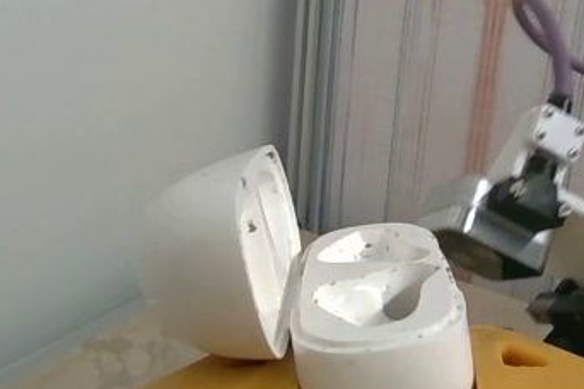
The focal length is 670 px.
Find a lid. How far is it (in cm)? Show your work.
Position in the image: (222, 255)
Edge pixels: (209, 352), (234, 156)
Span in the image = sqrt((234 - 209)^2 + (352 - 156)^2) = 198 px
True span ≈ 2.3 cm
Depth = focal length * true span / span in the image = 670 * 2.3 / 198 = 7.8 cm
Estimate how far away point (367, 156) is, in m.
0.933
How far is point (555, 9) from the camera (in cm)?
78.1
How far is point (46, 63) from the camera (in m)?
0.650
